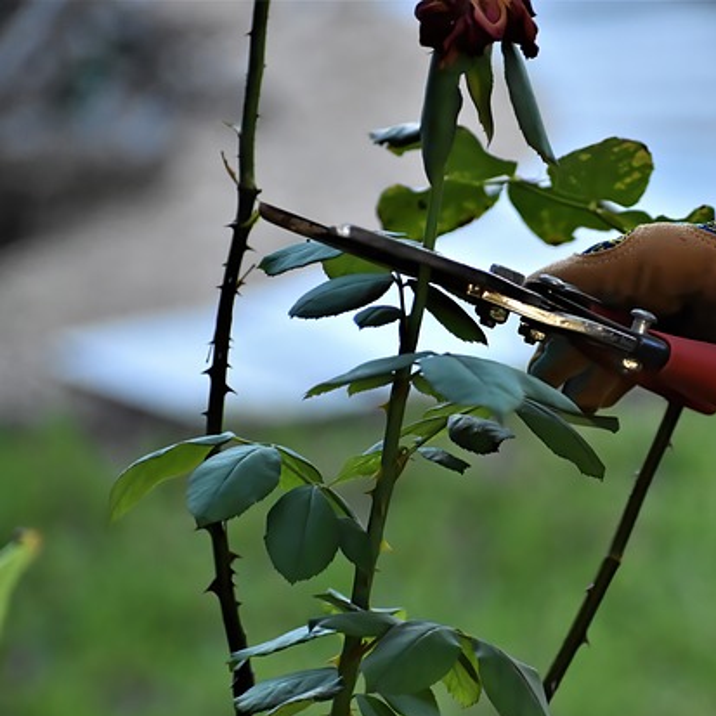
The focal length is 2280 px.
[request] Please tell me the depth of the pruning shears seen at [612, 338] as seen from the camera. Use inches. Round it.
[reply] 26 inches
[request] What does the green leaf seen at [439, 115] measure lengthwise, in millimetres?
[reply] 36 millimetres
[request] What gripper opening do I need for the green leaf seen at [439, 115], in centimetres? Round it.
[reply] 1 centimetre
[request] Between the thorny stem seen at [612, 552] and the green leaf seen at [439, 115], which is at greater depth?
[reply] The thorny stem
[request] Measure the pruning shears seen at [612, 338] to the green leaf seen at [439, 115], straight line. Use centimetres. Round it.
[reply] 9 centimetres
